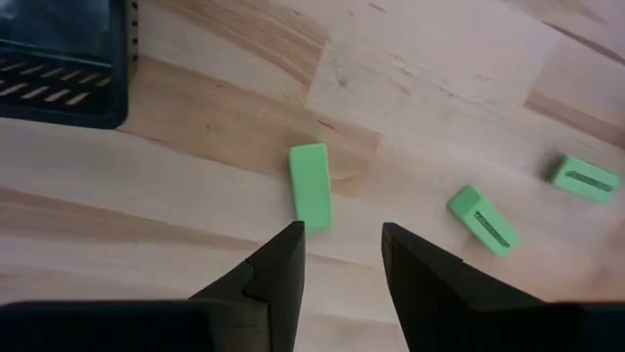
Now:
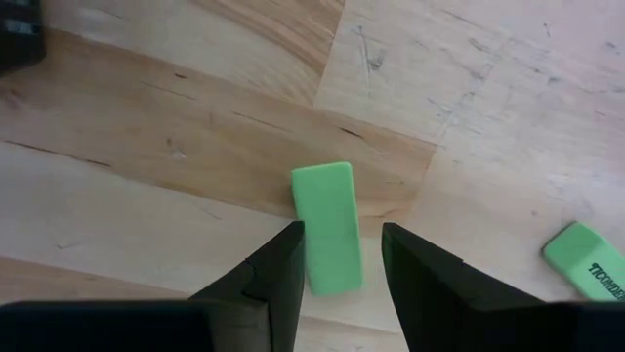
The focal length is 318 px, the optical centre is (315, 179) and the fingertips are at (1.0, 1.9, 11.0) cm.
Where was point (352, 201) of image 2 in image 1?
[326, 170]
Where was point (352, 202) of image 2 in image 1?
[326, 171]
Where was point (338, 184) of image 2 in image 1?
[318, 158]
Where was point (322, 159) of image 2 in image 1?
[308, 141]
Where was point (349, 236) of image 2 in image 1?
[323, 192]
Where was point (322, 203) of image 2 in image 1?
[308, 169]
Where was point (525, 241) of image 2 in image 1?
[437, 198]
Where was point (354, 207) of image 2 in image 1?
[328, 174]
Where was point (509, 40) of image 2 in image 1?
[424, 71]
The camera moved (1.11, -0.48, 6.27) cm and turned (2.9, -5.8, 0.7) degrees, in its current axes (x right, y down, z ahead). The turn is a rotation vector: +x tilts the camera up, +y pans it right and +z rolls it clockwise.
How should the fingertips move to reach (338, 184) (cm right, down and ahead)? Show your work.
Match in image 1: (318, 158)
Lens distortion: small
Corrected for the turn = (318, 158) rotated by (-2.9, 5.8, -0.7) degrees = (350, 174)
Disparity in x = 350 − 338 = 12 px
Pixels from centre = 350 − 315 = 35 px
Depth = (focal length × move right − pixels from centre × move ahead) / disparity = (318 × 1.11 − 35 × 6.27) / 12 = (352.98 − 219.45) / 12 = 133.53 / 12 = 11.1 cm
Right of the camera = (x − centre x) × depth / focal length = (338 − 315) × 11.1 / 318 = 0.8 cm
Down from the camera = (y − centre y) × depth / focal length = (184 − 179) × 11.1 / 318 = 0.2 cm
From the fingertips = (right, down, depth) − fingertips = (0.8, 0.2, 11.1) − (1.0, 1.9, 11.0) = (-0.2, -1.7, 0.1) cm
Between the fingers? maybe
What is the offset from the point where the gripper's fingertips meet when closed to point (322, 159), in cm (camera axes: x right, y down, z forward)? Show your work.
Match in image 1: (308, 141)
Lens distortion: small
Corrected for the turn = (308, 141) rotated by (-2.9, 5.8, -0.7) degrees = (340, 157)
Disparity in x = 340 − 322 = 18 px
Pixels from centre = 340 − 315 = 25 px
Depth = (focal length × move right − pixels from centre × move ahead) / disparity = (318 × 1.11 − 25 × 6.27) / 18 = (352.98 − 156.75) / 18 = 196.23 / 18 = 10.9 cm
Right of the camera = (x − centre x) × depth / focal length = (322 − 315) × 10.9 / 318 = 0.2 cm
Down from the camera = (y − centre y) × depth / focal length = (159 − 179) × 10.9 / 318 = -0.7 cm
From the fingertips = (right, down, depth) − fingertips = (0.2, -0.7, 10.9) − (1.0, 1.9, 11.0) = (-0.8, -2.6, -0.1) cm
Between the fingers? no
